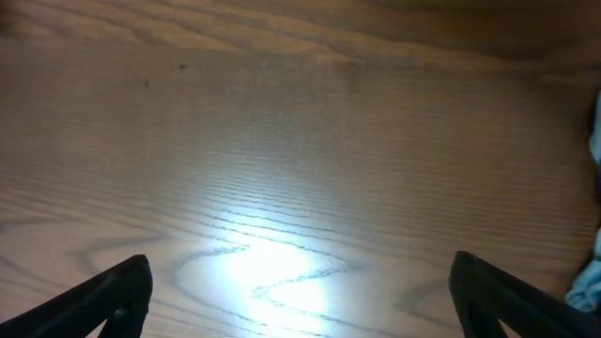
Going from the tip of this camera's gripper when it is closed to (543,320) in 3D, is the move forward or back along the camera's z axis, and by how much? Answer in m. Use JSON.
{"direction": "back", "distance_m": 0.035}

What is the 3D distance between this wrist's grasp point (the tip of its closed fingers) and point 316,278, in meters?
0.207

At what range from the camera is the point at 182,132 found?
0.282 m

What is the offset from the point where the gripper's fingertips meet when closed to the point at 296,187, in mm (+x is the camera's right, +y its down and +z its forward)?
(-1, -17, 183)

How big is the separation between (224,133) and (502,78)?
240 mm

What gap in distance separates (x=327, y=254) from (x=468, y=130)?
16.4cm

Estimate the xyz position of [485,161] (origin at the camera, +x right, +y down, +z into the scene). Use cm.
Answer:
(16.0, -0.6, 25.7)

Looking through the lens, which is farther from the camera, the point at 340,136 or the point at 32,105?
the point at 32,105

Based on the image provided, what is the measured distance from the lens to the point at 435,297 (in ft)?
0.915

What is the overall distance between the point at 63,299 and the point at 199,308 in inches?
10.64

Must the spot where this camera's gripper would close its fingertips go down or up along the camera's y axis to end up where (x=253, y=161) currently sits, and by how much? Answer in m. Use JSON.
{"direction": "up", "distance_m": 0.040}

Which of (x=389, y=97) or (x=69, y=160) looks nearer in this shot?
(x=389, y=97)

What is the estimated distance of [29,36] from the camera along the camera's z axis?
0.933 ft

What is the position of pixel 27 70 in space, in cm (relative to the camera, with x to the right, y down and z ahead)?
(-25.9, -9.3, 29.0)

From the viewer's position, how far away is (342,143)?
268 millimetres

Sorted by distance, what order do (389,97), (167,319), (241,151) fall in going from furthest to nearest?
(167,319) → (241,151) → (389,97)

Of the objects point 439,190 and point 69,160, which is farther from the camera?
point 69,160

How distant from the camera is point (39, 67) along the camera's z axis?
28.8 centimetres

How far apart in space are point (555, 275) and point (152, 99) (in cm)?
39.3

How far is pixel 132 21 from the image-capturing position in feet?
0.893

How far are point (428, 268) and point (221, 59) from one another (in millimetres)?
264

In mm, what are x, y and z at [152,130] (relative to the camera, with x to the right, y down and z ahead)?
(-136, -35, 285)

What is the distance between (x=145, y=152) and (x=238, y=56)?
0.417 feet

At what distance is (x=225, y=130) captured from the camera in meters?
0.277

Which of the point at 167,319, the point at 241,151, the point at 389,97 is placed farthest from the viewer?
the point at 167,319

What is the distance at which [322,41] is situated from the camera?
0.845ft

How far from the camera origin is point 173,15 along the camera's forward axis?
0.268m
